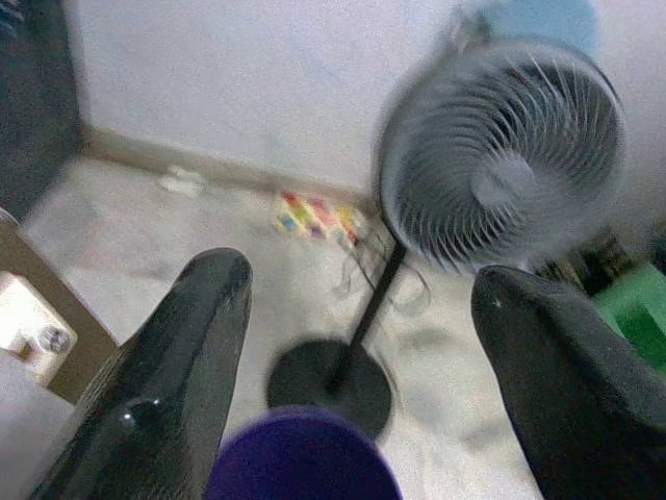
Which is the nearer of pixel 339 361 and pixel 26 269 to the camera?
pixel 26 269

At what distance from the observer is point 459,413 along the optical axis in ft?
3.12

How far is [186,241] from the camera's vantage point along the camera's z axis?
41.49 inches

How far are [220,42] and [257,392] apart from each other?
32.00 inches

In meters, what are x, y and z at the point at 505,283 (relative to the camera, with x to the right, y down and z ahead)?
(0.036, 0.007, 0.090)

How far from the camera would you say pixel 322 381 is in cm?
88.9

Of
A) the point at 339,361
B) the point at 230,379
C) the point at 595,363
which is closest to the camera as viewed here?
the point at 595,363

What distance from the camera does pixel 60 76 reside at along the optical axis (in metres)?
0.97

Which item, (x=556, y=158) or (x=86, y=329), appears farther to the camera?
(x=556, y=158)

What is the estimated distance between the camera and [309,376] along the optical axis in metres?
0.89

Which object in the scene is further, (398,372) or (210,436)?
(398,372)

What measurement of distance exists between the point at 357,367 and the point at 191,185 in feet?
2.24

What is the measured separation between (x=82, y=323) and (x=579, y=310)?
0.25 metres

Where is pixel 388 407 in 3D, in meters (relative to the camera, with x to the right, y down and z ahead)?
(0.109, 0.336, 0.895)

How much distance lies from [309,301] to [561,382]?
0.99 meters

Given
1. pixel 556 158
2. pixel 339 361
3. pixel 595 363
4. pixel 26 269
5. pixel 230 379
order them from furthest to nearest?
pixel 339 361 → pixel 556 158 → pixel 26 269 → pixel 230 379 → pixel 595 363

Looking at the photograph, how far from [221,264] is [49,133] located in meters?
1.11

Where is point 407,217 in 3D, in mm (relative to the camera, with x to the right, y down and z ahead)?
(75, -34, 450)

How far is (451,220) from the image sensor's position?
1.489ft

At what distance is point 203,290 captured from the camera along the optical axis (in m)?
0.08

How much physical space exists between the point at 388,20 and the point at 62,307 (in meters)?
1.02

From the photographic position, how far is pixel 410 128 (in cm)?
39.8

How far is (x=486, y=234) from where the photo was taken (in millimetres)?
460
